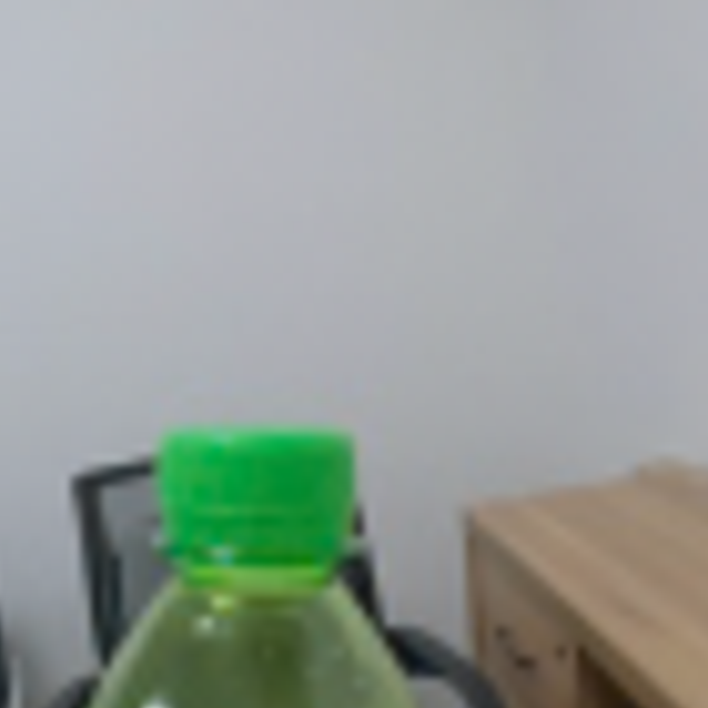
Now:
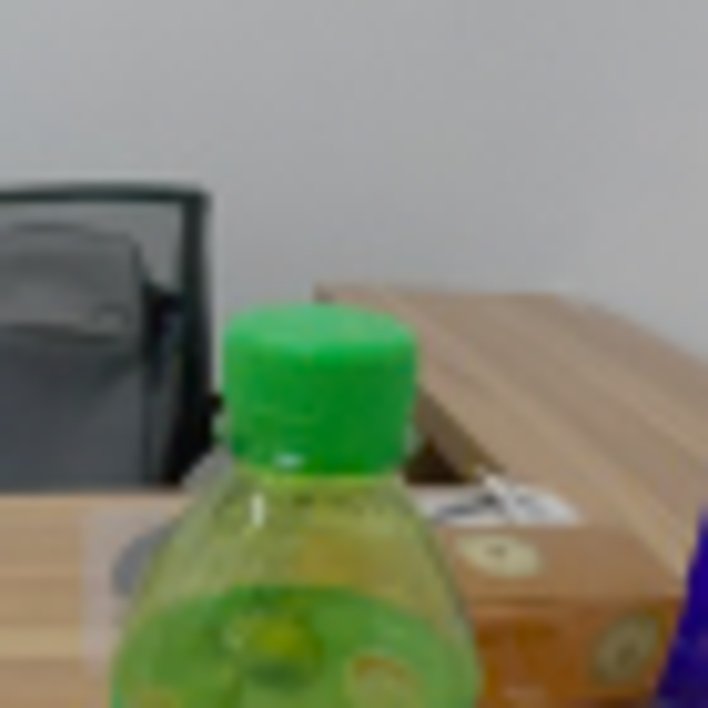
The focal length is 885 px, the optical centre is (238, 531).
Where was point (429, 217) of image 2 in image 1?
[537, 399]
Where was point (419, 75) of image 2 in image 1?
[505, 261]
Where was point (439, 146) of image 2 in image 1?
[535, 328]
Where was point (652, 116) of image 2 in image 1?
out of view
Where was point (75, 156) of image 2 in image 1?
[196, 400]
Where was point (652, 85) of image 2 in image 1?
out of view
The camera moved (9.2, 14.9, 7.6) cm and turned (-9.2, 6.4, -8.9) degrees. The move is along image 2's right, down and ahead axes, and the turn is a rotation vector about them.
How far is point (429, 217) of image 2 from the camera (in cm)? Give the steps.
Match in image 1: (537, 399)
Lens distortion: too large to triangulate
Depth ≈ 157.4 cm
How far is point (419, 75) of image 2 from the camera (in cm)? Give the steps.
Match in image 1: (505, 261)
Lens distortion: too large to triangulate
Depth ≈ 145.8 cm
